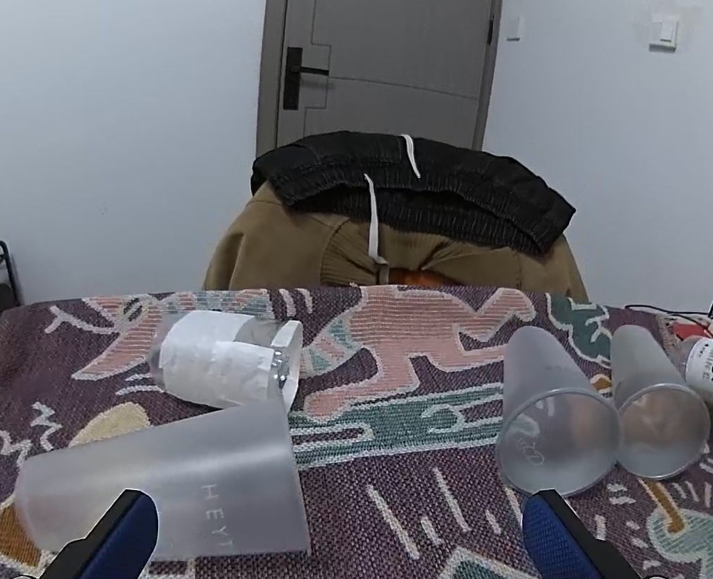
Okay, the large frosted cup seen at <163, 483> versus the surface at <526, 491>: which one's closer to the camera? The large frosted cup seen at <163, 483>
How far from the camera would you say the surface at <604, 34> is (metres)? 0.98 metres
From the camera's point of view, which is nearer: the surface at <466, 87> or the surface at <47, 193>? The surface at <47, 193>
So how far away from us is the surface at <214, 110> in this picture (metres)? 1.40 metres
For the log: distance between the large frosted cup seen at <163, 483> and the surface at <214, 110> (metres)? 1.49 metres
Can you tell how far the surface at <90, 188> is from the camera (metres)? 1.38 metres
How far does the camera sit from the surface at <162, 48> (metres)? 1.25 metres
What distance is there between the surface at <526, 491> and the surface at <604, 34> (metres)? 1.31 metres
